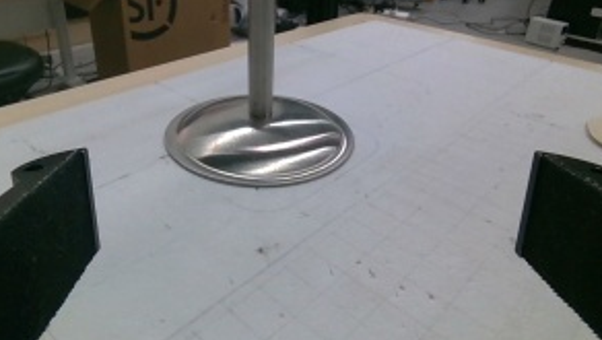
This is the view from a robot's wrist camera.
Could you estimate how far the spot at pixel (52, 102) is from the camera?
approx. 39.6 cm
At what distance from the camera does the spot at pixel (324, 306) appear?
approx. 22.2 cm
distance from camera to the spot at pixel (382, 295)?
approx. 23.2 cm
